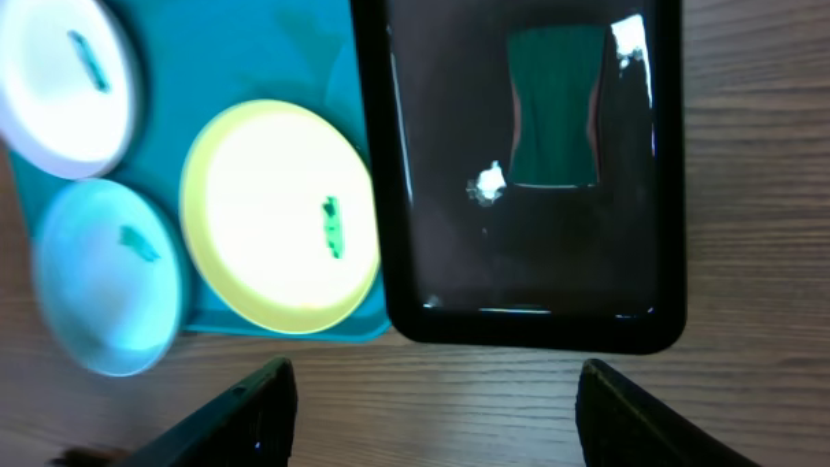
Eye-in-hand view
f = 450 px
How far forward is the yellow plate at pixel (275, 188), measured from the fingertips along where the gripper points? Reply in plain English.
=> 26.8 centimetres from the fingertips.
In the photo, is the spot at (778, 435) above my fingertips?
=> No.
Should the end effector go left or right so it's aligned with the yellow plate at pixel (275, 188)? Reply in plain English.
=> Looks like left.
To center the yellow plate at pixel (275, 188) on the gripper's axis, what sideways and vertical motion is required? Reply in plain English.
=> You'd move 13.1 centimetres left and 5.7 centimetres down.
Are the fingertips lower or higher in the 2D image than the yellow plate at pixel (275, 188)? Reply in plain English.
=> The fingertips are lower in the 2D image.
